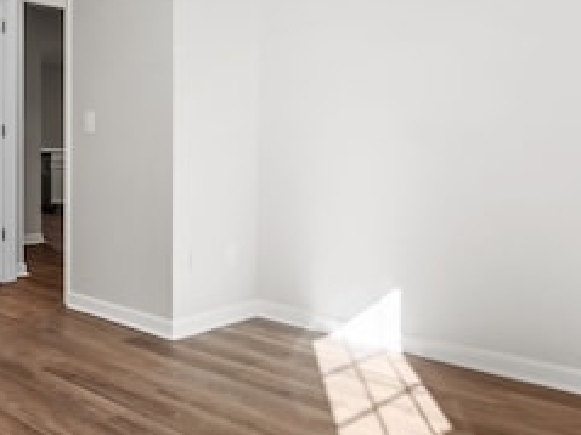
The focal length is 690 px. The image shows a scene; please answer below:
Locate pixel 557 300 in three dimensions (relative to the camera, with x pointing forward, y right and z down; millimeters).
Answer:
(3388, 1106, 336)

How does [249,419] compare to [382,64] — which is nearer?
[249,419]

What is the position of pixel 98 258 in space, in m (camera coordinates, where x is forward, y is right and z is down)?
(4.13, -1.18, 0.26)

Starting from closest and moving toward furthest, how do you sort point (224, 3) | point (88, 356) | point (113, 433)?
point (113, 433) < point (88, 356) < point (224, 3)

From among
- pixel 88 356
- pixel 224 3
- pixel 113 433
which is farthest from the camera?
pixel 224 3

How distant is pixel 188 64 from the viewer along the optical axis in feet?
12.3

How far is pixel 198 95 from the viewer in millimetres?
3840

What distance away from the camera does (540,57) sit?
3.33 metres

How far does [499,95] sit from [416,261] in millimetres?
901

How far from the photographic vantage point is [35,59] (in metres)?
7.31

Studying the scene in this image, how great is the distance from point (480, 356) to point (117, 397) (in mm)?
1721

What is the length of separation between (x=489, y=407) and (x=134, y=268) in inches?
75.0

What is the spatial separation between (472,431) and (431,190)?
4.07 feet

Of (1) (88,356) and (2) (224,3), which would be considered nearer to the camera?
(1) (88,356)

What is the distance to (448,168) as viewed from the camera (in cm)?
362

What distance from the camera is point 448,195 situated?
3.63m

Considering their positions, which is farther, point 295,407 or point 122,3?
point 122,3

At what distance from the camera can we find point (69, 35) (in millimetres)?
4115

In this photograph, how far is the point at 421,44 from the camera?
3.65m

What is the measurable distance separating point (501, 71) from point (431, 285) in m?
1.08

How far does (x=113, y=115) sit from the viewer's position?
396cm

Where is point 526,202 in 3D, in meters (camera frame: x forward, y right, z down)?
(3.43, 1.01, -0.08)

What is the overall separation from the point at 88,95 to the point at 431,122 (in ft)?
6.48
